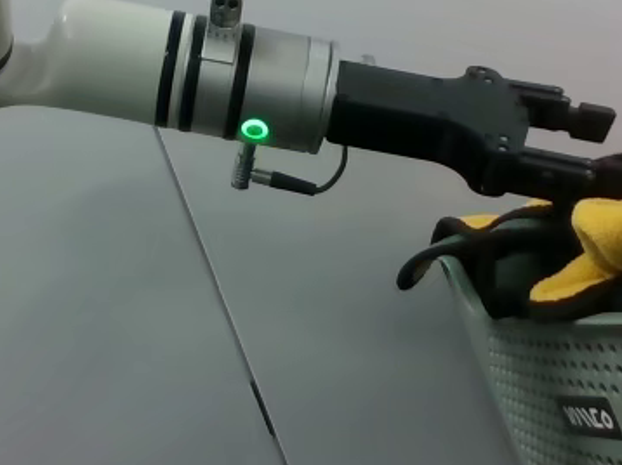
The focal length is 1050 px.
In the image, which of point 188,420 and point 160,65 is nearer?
point 160,65

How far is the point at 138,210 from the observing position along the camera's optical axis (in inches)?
29.60

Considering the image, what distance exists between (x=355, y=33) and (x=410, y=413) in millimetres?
287

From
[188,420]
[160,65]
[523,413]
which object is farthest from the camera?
[188,420]

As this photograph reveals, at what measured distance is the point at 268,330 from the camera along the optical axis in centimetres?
77.5

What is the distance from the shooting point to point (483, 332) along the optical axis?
650 millimetres

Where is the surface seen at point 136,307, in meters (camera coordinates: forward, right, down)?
(0.750, -0.126, 0.055)

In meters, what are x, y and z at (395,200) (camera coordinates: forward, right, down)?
(0.803, 0.063, -0.024)

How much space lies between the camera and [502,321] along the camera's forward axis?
2.000 feet

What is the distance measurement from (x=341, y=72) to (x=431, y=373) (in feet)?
1.10

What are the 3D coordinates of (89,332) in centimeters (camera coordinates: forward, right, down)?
(73.9, -15.8, 7.1)

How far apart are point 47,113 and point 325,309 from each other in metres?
0.25

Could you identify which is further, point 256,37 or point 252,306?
point 252,306

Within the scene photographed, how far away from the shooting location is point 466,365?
81.2 centimetres

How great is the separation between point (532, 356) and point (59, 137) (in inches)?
14.09

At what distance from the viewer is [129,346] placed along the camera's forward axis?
0.75 m

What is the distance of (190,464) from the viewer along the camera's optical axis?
754 millimetres

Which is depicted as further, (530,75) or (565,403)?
(530,75)

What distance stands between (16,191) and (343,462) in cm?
31.0

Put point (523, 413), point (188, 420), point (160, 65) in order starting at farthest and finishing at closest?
point (188, 420) > point (523, 413) > point (160, 65)

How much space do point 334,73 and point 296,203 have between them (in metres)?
0.25

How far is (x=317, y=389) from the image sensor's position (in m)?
0.78

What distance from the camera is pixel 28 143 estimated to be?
727 mm
